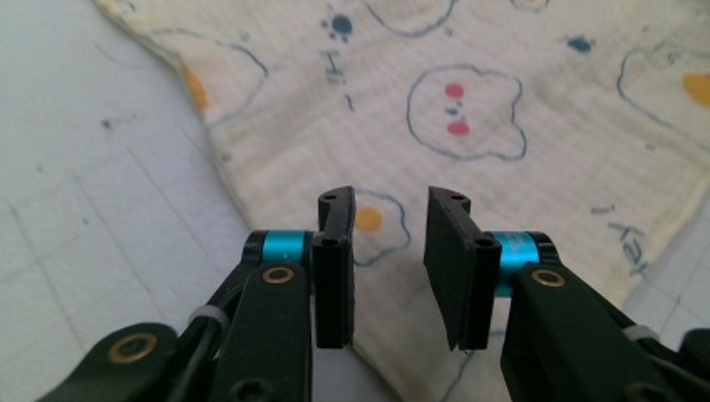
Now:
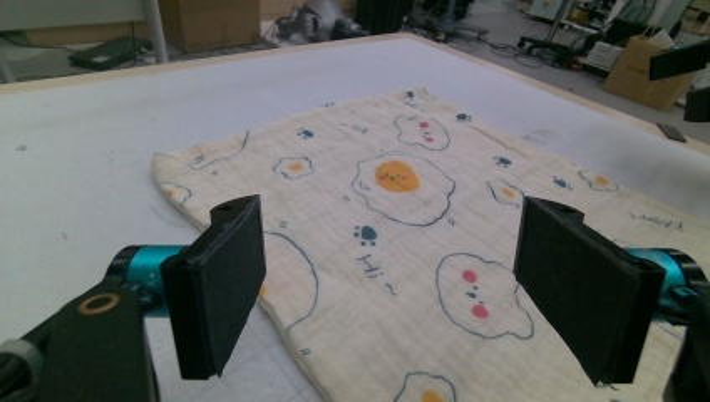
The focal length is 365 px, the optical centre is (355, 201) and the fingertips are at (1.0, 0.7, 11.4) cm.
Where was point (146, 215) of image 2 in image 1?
[91, 56]
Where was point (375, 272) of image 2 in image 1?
[338, 76]
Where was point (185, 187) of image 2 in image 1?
[127, 2]
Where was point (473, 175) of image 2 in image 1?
out of view
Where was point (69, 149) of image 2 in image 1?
out of view
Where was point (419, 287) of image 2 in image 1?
[385, 103]
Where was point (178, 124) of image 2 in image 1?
out of view
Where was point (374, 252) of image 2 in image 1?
[343, 51]
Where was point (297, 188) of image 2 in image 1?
out of view
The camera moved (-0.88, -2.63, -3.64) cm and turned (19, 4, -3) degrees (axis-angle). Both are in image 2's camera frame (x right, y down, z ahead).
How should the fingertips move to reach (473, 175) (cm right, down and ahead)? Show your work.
In image 1: out of view, so can't triangulate
Depth ≈ 28.9 cm
Right of the camera = (x - centre x) · depth / focal length = (473 - 355) · 28.9 / 365 = 9.3 cm
Down from the camera = (y - centre y) · depth / focal length = (175 - 201) · 28.9 / 365 = -2.1 cm
Offset = (right, down, depth) - fingertips = (9.3, -2.1, 28.9) - (1.0, 0.7, 11.4) = (8.3, -2.8, 17.5) cm
If I closed now, would that point be between the fingertips? no
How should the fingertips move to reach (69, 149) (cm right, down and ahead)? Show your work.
In image 1: out of view, so can't triangulate
Depth ≈ 24.5 cm
Right of the camera ≈ -19.4 cm
Down from the camera ≈ -3.5 cm
Offset = (right, down, depth) - fingertips = (-19.4, -3.5, 24.5) - (1.0, 0.7, 11.4) = (-20.4, -4.2, 13.1) cm
If I closed now, would that point be between the fingertips? no
